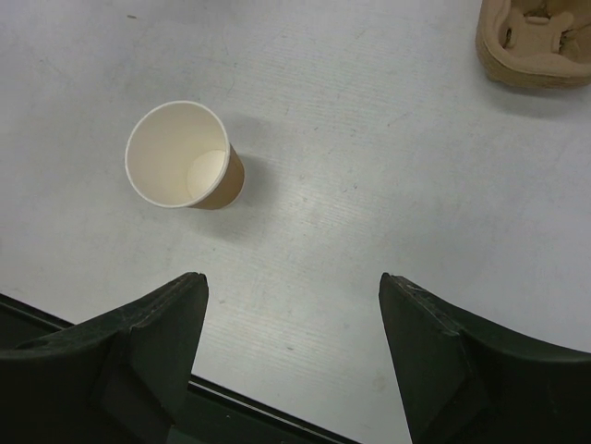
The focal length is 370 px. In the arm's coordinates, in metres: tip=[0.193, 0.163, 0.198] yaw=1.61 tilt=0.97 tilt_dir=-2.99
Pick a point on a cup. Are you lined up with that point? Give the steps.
Cup: at (183, 162)
Going straight down, the gripper lands at: (324, 260)
Offset right in the picture ≈ -0.140 m
Offset up in the picture ≈ 0.099 m
Picture right, in the arm's axes = (cos(yaw), sin(yaw)) = (cos(1.61), sin(1.61)) = (-0.039, 0.999)
Picture up, in the arm's axes = (-sin(yaw), cos(yaw)) = (-0.999, -0.039)
Move = offset right × picture right + offset up × picture up = -0.140 × (-0.039, 0.999) + 0.099 × (-0.999, -0.039) = (-0.093, -0.144) m
Goal = tip + move = (0.193, 0.163) + (-0.093, -0.144) = (0.100, 0.019) m
Length of the move = √((-0.093)² + (-0.144)²) = 0.171 m
Lined up (within 0.02 m)? 0.171 ≥ 0.02, so no
